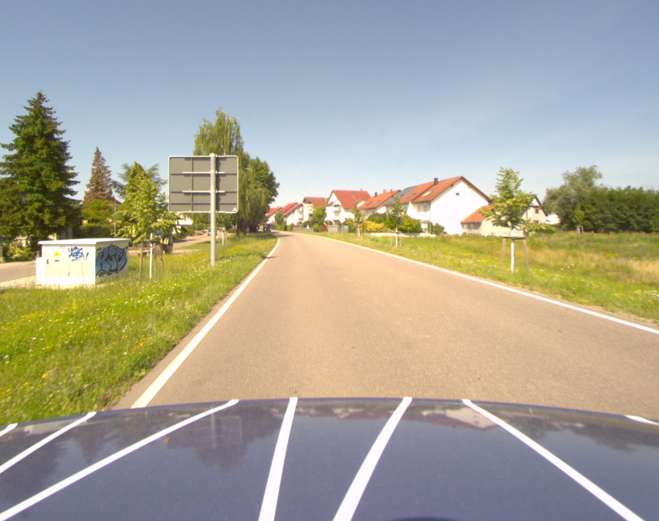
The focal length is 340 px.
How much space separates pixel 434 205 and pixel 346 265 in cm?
5013

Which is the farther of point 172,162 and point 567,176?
point 567,176

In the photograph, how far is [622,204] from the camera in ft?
210

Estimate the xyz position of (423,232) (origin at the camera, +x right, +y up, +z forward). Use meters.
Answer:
(14.60, 4.61, 56.28)

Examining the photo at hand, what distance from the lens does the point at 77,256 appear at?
1308 cm

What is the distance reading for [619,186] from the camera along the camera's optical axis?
7620cm

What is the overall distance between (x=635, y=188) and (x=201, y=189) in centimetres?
9115

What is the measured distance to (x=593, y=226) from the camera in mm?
67938

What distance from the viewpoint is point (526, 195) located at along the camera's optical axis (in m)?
13.5

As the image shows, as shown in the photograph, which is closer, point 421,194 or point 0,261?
point 0,261

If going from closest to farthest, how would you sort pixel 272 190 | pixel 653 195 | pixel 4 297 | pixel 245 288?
pixel 245 288
pixel 4 297
pixel 272 190
pixel 653 195

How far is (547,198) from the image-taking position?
7667cm

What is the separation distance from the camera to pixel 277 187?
54017mm

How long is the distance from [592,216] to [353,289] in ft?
251

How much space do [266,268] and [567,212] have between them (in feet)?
250

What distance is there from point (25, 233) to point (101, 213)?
14.9 meters

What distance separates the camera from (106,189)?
41843mm

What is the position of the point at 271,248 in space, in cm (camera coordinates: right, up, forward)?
(-447, 91, 2453)

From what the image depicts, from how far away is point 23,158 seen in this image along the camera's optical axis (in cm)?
2392

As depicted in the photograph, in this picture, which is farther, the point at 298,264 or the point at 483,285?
the point at 298,264

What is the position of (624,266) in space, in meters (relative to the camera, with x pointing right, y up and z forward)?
(21.13, -0.31, 27.16)

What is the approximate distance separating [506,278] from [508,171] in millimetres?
4755

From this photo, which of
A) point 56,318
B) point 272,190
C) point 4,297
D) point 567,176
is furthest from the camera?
point 567,176
